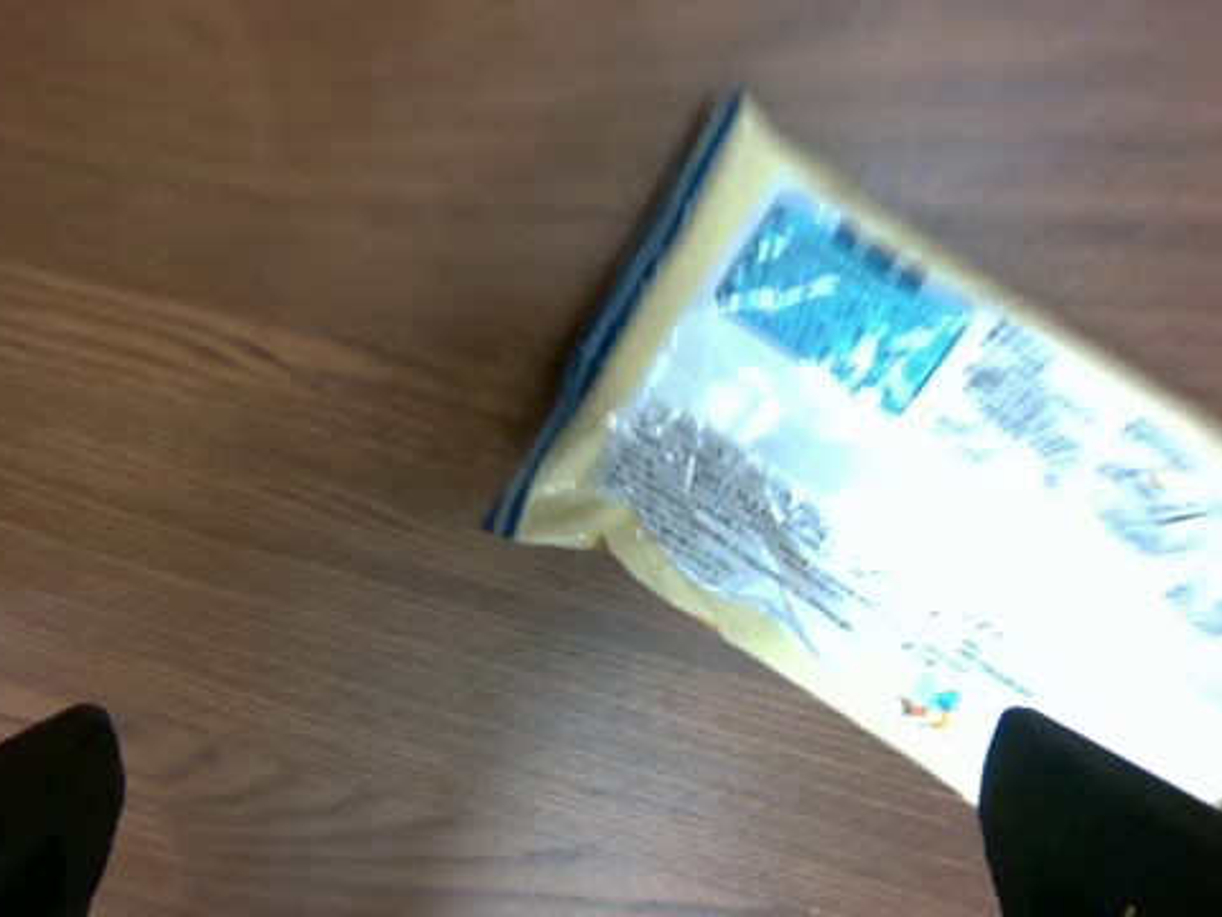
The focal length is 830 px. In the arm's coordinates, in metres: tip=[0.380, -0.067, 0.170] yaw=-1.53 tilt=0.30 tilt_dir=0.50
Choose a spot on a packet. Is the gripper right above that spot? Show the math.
Packet: pixel (887, 480)
Going straight down, the gripper lands at: (603, 483)
Error right in the image ≈ 0.077 m
Error up in the image ≈ 0.005 m
Image right, in the arm's axes = (cos(yaw), sin(yaw)) = (cos(-1.53), sin(-1.53)) = (0.041, -0.999)
Image up, in the arm's axes = (-sin(yaw), cos(yaw)) = (0.999, 0.041)
Move = error right × image right + error up × image up = 0.077 × (0.041, -0.999) + 0.005 × (0.999, 0.041) = (0.008, -0.077) m
Goal = tip + move = (0.380, -0.067) + (0.008, -0.077) = (0.388, -0.144) m
Length of the move = √(0.008² + (-0.077)²) = 0.077 m
Lined up (within 0.02 m)? 0.077 ≥ 0.02, so no
